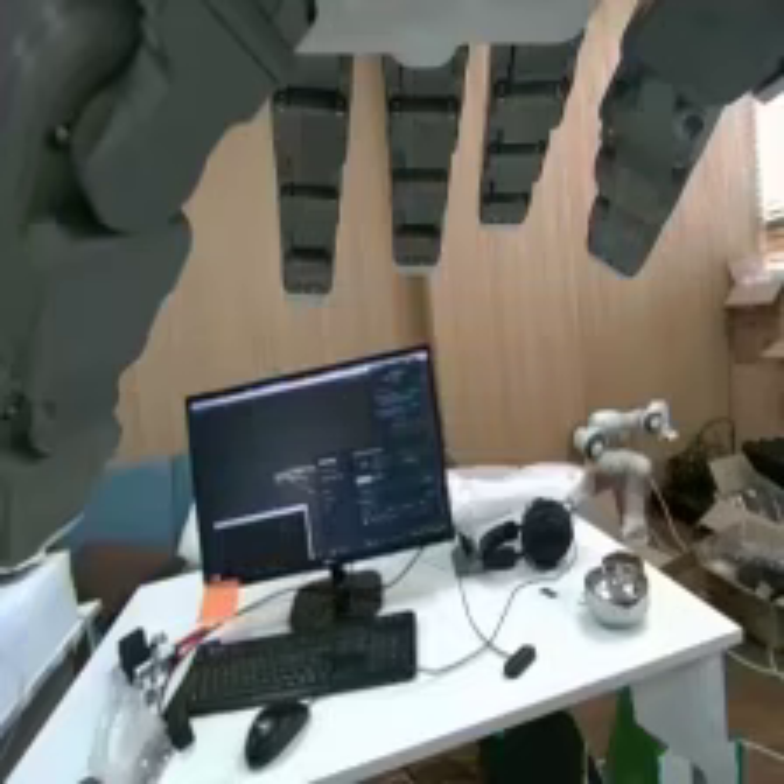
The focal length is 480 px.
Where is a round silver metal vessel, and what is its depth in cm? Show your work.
Pixel: (617, 593)
Edge pixels: (616, 551), (616, 628)
Size in pixels = 628 - 551 = 77 px
Real size ≈ 13.1 cm
Distance = focal length × real size / size in pixels = 480 × 13.1 / 77 = 81.7 cm
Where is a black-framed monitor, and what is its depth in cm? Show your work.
Pixel: (320, 463)
Edge pixels: (193, 494), (440, 442)
Size in pixels = √((440 - 193)² + (494 - 442)²) = 252 px
Real size ≈ 53.0 cm
Distance = focal length × real size / size in pixels = 480 × 53.0 / 252 = 101.0 cm
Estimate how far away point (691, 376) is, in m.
2.998
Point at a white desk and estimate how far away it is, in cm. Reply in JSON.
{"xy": [509, 652], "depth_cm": 82.0}
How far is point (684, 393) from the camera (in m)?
2.993
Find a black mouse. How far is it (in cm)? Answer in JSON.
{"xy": [274, 733], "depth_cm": 69.5}
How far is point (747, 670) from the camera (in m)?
1.828
